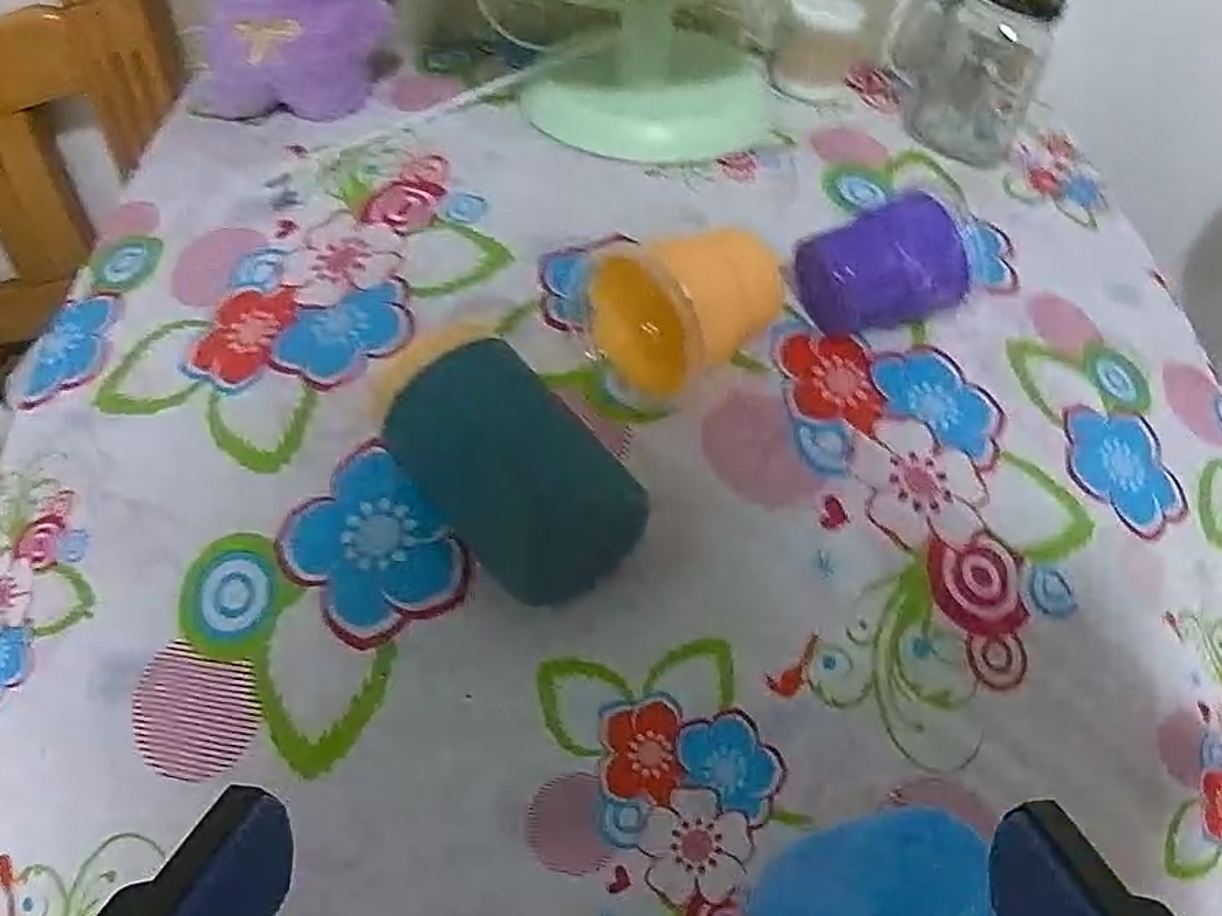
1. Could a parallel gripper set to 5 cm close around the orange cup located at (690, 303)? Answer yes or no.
No.
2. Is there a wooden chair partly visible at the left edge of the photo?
Yes, part of a wooden chair is visible at the upper left.
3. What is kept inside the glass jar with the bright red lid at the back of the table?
The lid of the glass jar at the back right is dark rather than bright red.
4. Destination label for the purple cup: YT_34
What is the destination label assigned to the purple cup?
The destination label assigned to the purple cup is YT_34.
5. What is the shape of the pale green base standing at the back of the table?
Round and disc-like.
